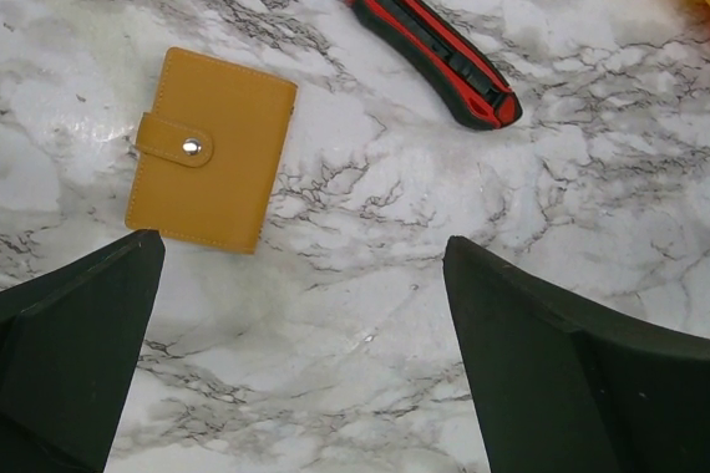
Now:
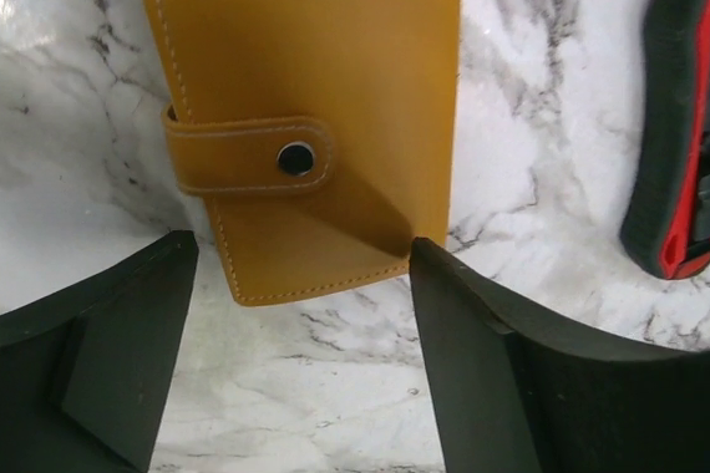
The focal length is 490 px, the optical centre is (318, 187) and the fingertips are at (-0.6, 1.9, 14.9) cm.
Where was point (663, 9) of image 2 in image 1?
[358, 12]
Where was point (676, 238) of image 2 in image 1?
[472, 99]
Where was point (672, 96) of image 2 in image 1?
[396, 39]
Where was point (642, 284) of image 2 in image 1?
[510, 143]
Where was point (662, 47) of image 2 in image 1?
[372, 25]
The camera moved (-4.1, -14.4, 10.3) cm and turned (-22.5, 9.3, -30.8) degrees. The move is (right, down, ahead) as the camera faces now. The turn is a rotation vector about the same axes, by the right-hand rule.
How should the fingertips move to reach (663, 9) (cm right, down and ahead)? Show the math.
In image 1: (358, 12)
Lens distortion: small
Corrected for the turn = (358, 12) rotated by (22.5, -9.3, 30.8) degrees = (443, -200)
Parallax in x = 443 − 663 = -220 px
Pixels from centre = 443 − 318 = 125 px
Depth = (focal length × move right − pixels from centre × move ahead) / parallax = (490 × (-4.1) − 125 × 10.3) / (-220) = (-2009 − 1287.5) / (-220) = -3296.5 / (-220) = 15.0 cm
Right of the camera ≈ 10.7 cm
Down from the camera ≈ -5.6 cm
From the fingertips = (right, down, depth) − fingertips = (10.7, -5.6, 15.0) − (-0.6, 1.9, 14.9) = (11.3, -7.5, 0.1) cm
Between the fingers? no
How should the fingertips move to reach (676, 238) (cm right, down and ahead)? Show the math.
In image 1: (472, 99)
Lens distortion: small
Corrected for the turn = (472, 99) rotated by (22.5, -9.3, 30.8) degrees = (482, -22)
Parallax in y = -22 − 238 = -260 px
Pixels from centre = -22 − 187 = -209 px
Depth = (focal length × move down − pixels from centre × move ahead) / parallax = (490 × (-14.4) − (-209) × 10.3) / (-260) = (-7056 − (-2152.7)) / (-260) = -4903.3 / (-260) = 18.9 cm
Right of the camera ≈ 14.0 cm
Down from the camera ≈ 2.0 cm
From the fingertips = (right, down, depth) − fingertips = (14.0, 2.0, 18.9) − (-0.6, 1.9, 14.9) = (14.6, 0.1, 4.0) cm
Between the fingers? no
